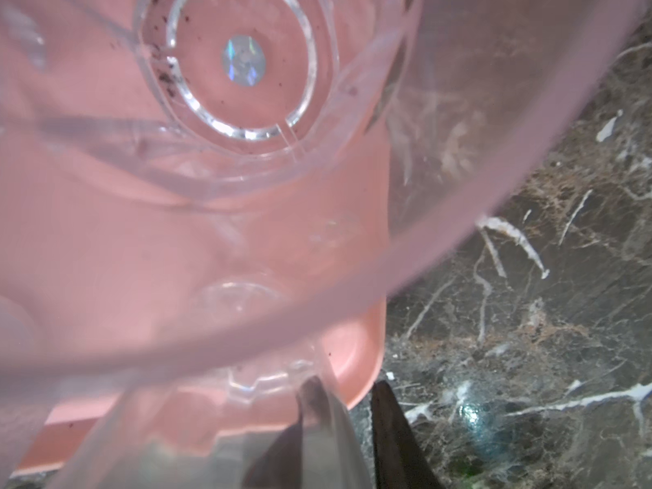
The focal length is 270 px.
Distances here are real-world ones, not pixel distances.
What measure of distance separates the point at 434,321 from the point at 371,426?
65mm

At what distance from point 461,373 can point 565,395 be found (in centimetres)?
8.0

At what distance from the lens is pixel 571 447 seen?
17.4 cm

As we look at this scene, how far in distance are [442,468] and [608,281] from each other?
0.141m

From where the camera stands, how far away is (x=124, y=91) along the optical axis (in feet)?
0.302

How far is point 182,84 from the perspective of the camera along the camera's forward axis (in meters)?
0.093

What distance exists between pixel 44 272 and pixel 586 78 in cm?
22.3

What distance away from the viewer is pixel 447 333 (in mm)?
136

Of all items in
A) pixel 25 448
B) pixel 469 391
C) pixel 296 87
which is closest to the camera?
pixel 296 87

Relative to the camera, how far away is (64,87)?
3.56 inches

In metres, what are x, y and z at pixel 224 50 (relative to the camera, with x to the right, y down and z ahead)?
(-0.032, -0.059, 0.091)

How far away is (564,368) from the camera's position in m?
0.153

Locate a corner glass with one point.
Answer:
(210,444)

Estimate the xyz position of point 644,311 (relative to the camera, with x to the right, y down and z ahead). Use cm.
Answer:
(18.8, 3.7, 14.7)

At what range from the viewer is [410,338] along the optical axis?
0.441 feet

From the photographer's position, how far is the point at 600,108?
0.364 feet

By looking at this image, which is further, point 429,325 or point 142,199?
point 429,325

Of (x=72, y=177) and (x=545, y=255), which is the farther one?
(x=545, y=255)
